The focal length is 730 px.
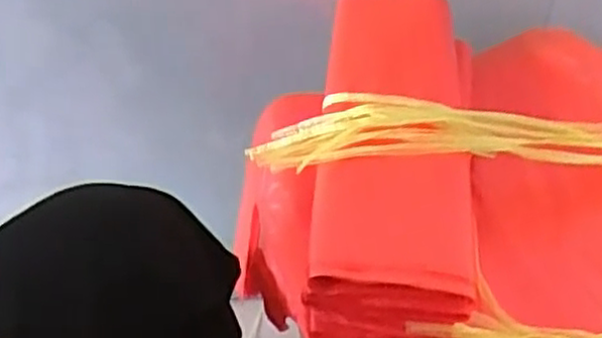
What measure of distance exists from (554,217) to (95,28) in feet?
2.408

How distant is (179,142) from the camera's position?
1281 millimetres

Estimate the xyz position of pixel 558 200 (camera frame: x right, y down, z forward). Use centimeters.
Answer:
(22.0, 2.7, 62.0)

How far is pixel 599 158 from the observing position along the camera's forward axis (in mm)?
635

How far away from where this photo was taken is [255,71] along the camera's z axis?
1.111 meters

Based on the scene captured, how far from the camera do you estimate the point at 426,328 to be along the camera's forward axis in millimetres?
505

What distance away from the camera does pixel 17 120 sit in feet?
4.109

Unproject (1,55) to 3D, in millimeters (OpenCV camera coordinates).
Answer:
(-459, -173, 1134)

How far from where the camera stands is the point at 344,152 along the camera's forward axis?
1.866 ft

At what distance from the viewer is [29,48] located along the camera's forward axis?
112.7cm

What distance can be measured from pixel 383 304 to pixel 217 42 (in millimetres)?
654

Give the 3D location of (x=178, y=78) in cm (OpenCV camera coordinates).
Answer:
(-19.1, -14.2, 114.9)

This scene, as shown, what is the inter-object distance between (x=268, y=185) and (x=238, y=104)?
21.86 inches

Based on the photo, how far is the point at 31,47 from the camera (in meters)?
1.126

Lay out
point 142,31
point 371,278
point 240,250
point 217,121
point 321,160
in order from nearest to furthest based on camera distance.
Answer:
point 371,278
point 321,160
point 240,250
point 142,31
point 217,121

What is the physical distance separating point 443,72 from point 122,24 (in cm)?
52.0

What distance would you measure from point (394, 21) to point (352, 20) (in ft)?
0.143

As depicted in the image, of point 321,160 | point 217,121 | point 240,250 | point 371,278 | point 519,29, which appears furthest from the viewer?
point 217,121

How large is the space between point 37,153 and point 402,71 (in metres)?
0.793

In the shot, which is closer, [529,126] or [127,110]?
[529,126]

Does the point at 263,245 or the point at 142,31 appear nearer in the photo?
the point at 263,245

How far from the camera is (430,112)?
1.933ft

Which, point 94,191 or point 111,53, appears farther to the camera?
point 111,53
